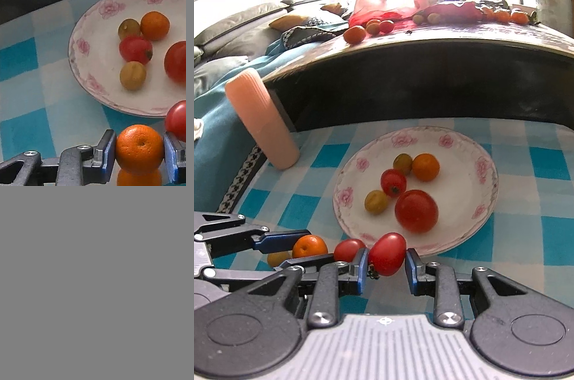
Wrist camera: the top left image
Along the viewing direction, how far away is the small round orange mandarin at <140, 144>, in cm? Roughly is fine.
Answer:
13 centimeters
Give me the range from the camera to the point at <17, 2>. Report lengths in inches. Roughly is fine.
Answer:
13 inches
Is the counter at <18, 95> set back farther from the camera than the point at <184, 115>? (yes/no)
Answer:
Yes
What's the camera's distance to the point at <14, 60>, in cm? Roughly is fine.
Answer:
30 centimeters
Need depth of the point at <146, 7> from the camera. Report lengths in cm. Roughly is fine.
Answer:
29 centimeters
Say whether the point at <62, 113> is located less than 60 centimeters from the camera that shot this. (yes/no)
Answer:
Yes
